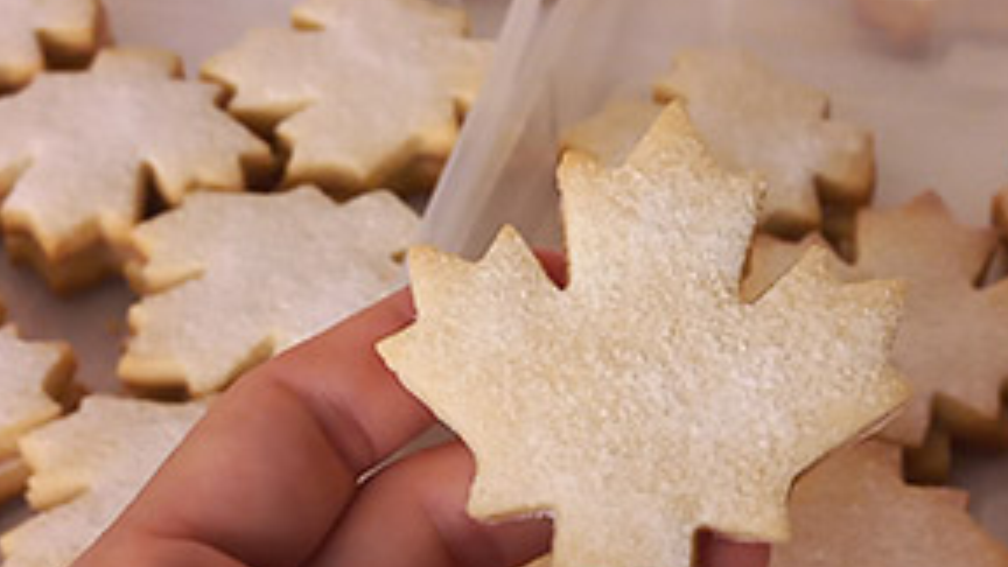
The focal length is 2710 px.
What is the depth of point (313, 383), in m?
0.36
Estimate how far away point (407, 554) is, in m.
0.36
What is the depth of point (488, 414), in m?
0.33
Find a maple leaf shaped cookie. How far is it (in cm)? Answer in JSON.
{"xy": [645, 365], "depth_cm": 32.9}
